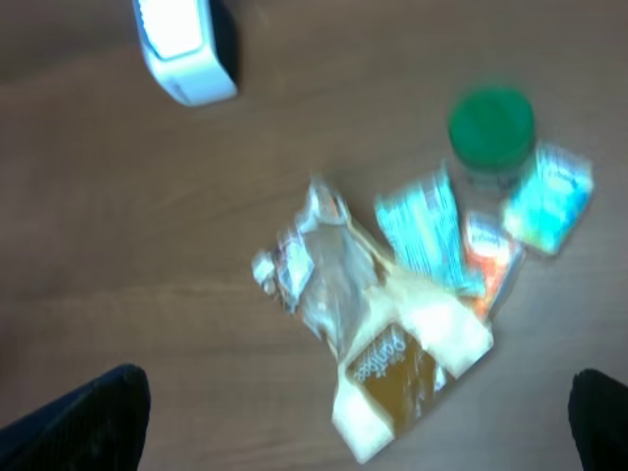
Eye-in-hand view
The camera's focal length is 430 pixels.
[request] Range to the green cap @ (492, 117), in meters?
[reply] 0.332m.
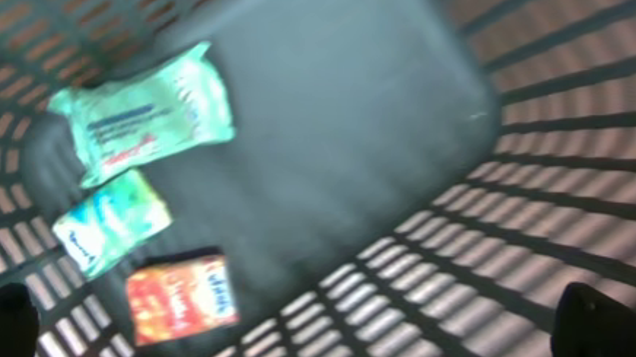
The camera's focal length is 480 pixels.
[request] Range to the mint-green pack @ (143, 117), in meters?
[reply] 0.353m.
